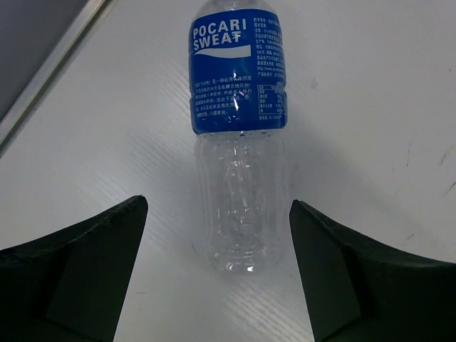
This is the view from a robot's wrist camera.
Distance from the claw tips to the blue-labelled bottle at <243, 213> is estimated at 9.1 centimetres.
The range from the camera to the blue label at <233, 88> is 16.3 centimetres.
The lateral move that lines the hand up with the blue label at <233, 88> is 0.9 centimetres to the right.
